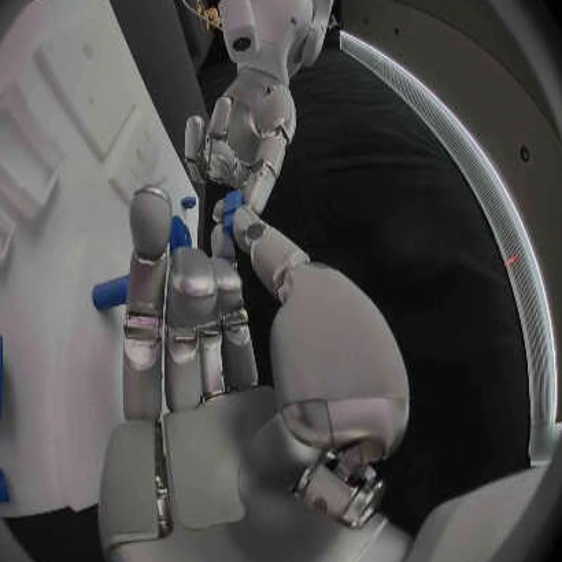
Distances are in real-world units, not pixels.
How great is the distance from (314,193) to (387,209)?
1.291 feet

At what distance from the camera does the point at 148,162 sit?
191 millimetres

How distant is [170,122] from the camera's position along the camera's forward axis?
270 millimetres

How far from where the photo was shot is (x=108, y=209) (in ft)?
0.405

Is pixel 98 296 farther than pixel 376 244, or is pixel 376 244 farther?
pixel 376 244

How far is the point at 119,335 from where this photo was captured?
0.117 meters

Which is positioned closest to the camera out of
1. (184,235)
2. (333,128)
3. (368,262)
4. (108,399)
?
(108,399)

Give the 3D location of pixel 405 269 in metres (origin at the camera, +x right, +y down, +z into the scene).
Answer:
(0.576, -0.042, 0.758)

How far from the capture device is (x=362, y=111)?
3.896 ft

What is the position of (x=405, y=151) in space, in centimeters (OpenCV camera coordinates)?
(88.4, -70.9, 102.4)

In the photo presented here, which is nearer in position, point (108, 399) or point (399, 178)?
point (108, 399)

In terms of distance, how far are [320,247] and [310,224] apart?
0.362 feet

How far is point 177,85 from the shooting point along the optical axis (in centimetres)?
29.7

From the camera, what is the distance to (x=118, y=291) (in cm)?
9.9

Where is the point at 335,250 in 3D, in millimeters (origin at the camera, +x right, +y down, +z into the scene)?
(243, -110, 811)

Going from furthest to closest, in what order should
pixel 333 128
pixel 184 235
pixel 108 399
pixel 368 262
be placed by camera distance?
pixel 333 128 → pixel 368 262 → pixel 184 235 → pixel 108 399

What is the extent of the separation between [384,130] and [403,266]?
36.22 inches

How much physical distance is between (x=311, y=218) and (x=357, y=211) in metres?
0.238

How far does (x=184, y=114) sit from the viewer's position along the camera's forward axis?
13.17 inches

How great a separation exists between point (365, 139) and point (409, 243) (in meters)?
0.675

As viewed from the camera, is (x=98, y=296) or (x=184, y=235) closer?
(x=98, y=296)

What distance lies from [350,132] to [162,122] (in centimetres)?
125.5

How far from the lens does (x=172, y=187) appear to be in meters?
0.262
